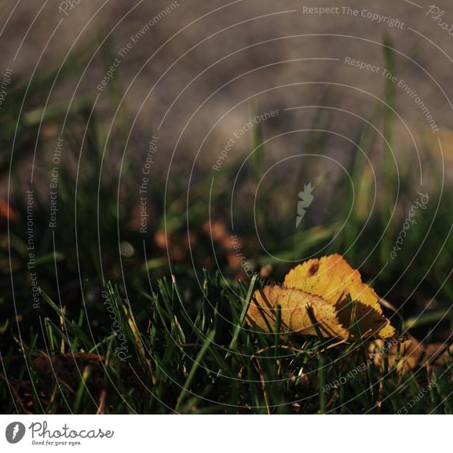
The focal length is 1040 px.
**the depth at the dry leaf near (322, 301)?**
Somewhere near 38.0 centimetres.

